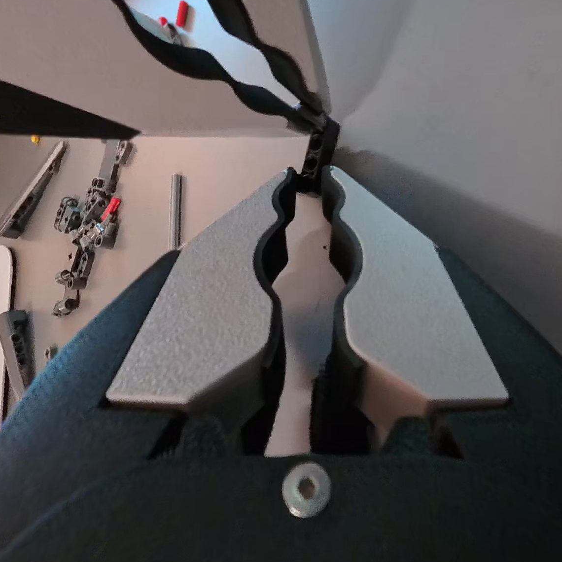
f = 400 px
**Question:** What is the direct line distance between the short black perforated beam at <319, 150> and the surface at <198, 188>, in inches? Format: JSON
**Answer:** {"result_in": 3}

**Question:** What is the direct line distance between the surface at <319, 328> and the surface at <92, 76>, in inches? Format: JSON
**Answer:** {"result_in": 4}

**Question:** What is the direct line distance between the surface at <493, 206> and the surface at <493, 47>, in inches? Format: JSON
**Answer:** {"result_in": 2}

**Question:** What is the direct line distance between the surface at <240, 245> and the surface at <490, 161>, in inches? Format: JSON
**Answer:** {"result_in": 3}

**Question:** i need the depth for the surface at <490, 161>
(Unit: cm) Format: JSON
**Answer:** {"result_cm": 11}

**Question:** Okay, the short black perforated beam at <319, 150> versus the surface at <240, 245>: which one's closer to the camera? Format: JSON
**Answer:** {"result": "surface at <240, 245>"}

